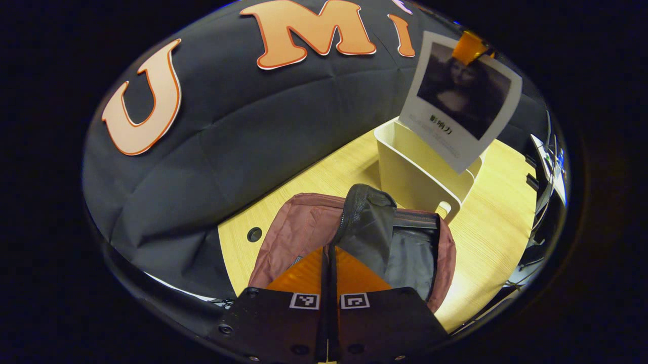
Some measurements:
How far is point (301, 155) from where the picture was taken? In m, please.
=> 0.504 m
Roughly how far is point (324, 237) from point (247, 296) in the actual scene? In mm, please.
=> 261 mm
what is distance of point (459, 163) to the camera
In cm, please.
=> 19.6 cm
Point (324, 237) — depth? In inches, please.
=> 12.2 in
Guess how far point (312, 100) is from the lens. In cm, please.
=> 38.2 cm
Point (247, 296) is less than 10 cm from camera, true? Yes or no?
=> Yes
